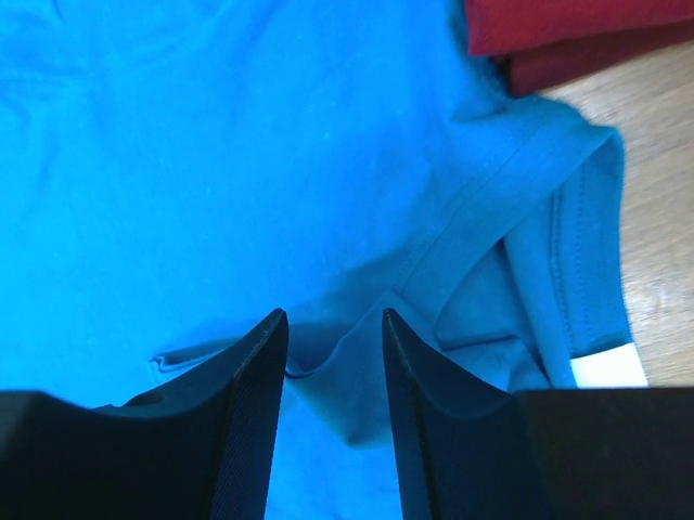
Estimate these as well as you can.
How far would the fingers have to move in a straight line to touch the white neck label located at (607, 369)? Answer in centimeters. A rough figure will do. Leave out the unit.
10

